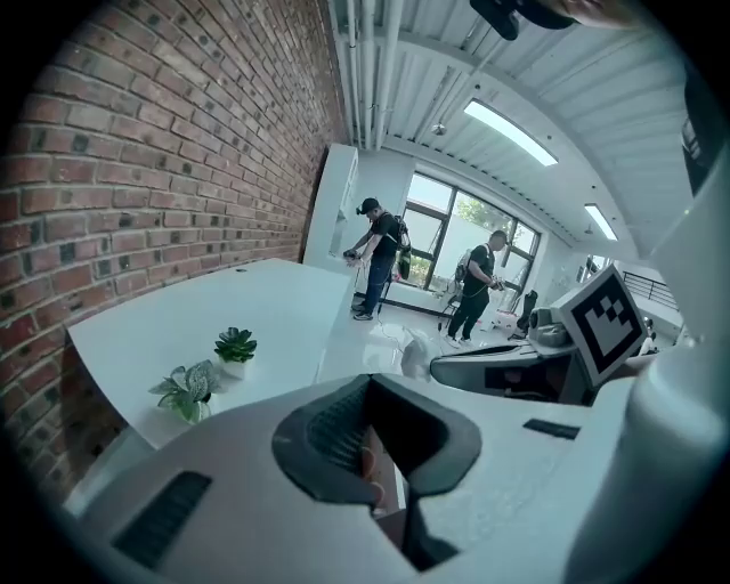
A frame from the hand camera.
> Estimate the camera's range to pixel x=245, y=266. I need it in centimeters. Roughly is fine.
About 85 centimeters.
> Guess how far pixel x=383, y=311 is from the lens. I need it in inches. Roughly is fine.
About 114 inches.
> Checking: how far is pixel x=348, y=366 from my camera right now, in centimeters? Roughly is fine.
About 144 centimeters.
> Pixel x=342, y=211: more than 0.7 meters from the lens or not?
Yep.
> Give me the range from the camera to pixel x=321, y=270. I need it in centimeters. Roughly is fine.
About 122 centimeters.
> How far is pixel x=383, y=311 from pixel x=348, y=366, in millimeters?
About 1553 millimeters.
